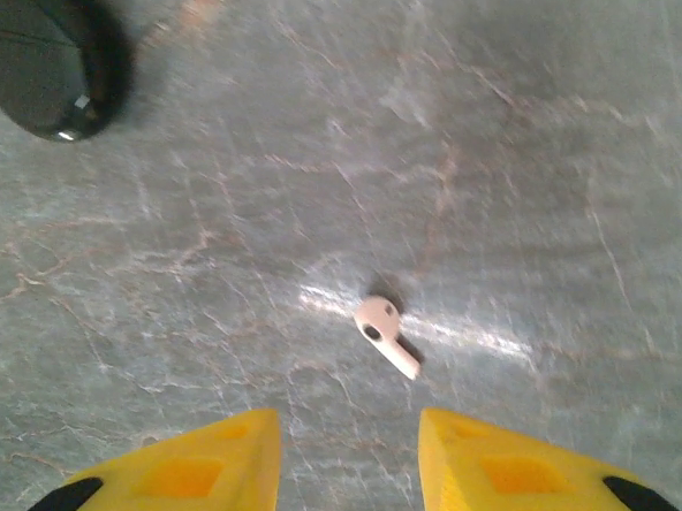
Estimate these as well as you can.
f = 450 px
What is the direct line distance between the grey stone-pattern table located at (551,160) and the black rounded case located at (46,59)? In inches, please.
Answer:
approx 5.7 in
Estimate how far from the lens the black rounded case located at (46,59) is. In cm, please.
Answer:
13.2 cm from the camera.
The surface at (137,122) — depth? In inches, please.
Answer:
Its depth is about 6.0 in.
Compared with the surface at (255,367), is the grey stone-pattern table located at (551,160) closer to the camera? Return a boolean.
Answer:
True
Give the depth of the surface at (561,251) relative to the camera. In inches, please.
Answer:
Depth: 4.9 in.
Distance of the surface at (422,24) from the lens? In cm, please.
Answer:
11.4 cm, roughly.
